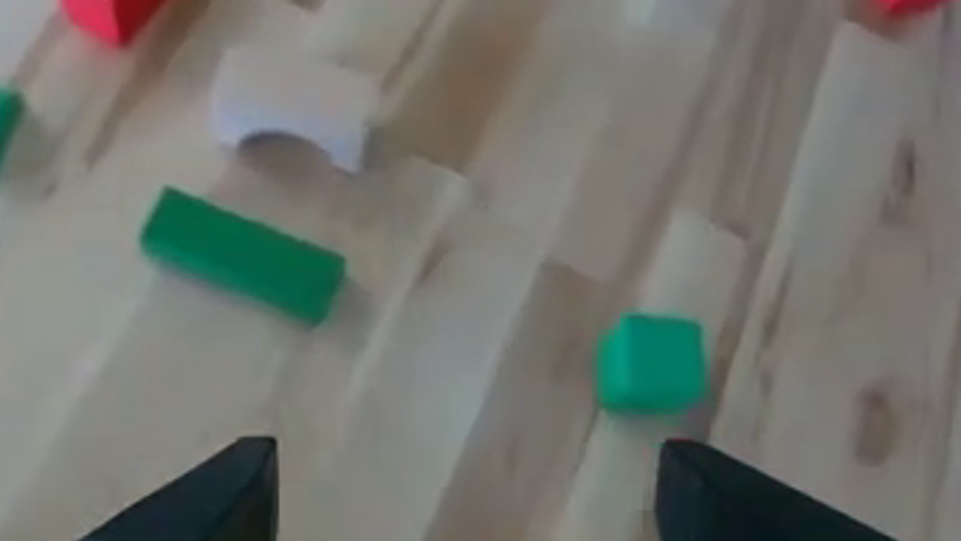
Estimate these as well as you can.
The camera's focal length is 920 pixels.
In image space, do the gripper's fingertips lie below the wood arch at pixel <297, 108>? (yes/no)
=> Yes.
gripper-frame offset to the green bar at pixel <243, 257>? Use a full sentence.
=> The TCP reaches the green bar at pixel <243, 257> after a tool-frame translation of 7.1 cm left, 3.9 cm down and 24.0 cm forward.
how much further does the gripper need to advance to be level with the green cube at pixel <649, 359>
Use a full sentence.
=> Looking down the gripper's axis, the fingertips are behind the green cube at pixel <649, 359> by 21.7 cm.
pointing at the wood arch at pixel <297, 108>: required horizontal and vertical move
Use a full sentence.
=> Lining the jaws up with the wood arch at pixel <297, 108> requires a translation of 5.1 cm left and 1.4 cm up.
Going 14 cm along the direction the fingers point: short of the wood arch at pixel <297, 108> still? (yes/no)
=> Yes.
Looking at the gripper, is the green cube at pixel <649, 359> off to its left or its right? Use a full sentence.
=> To bring the tool in line with the green cube at pixel <649, 359>, nudge it right.
